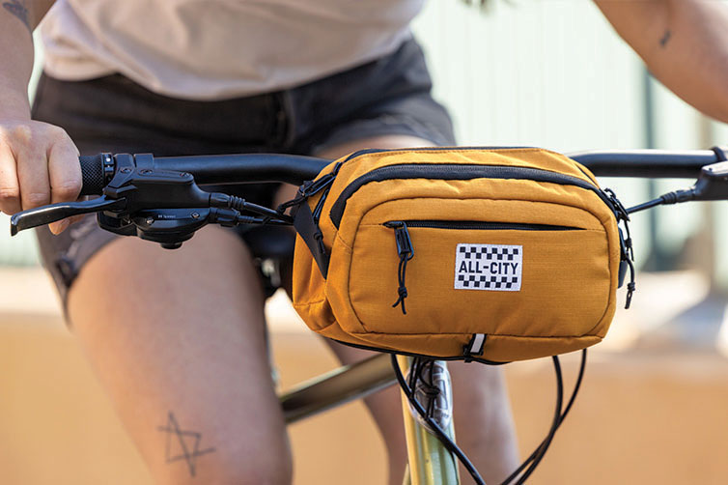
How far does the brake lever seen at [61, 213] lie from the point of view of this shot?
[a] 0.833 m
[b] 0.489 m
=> a
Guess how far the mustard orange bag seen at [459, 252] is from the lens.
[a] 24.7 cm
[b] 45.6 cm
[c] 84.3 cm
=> c
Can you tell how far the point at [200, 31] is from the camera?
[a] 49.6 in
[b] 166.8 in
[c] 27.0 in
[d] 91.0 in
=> a
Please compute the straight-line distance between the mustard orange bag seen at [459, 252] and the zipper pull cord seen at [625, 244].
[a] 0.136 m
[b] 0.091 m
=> a
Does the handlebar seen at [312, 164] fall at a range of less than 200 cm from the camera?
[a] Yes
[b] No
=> a
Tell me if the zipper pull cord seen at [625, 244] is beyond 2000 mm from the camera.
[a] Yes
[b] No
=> b
